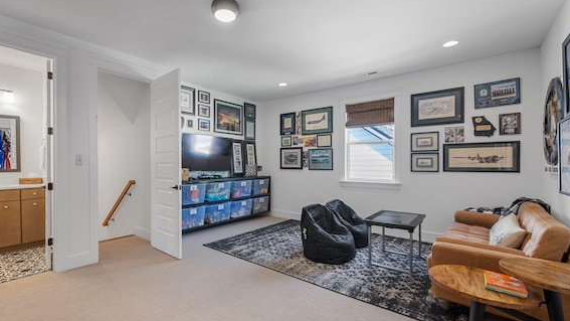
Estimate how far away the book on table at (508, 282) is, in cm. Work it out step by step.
Opposite edges: (484, 280), (528, 290)
Real size ≈ 25.9 cm
Size in the image = √((528 - 484)² + (290 - 280)²) = 45 px
Focal length ≈ 270 px
Distance from the camera = focal length · real size / size in the image = 270 · 25.9 / 45 = 155.4 cm
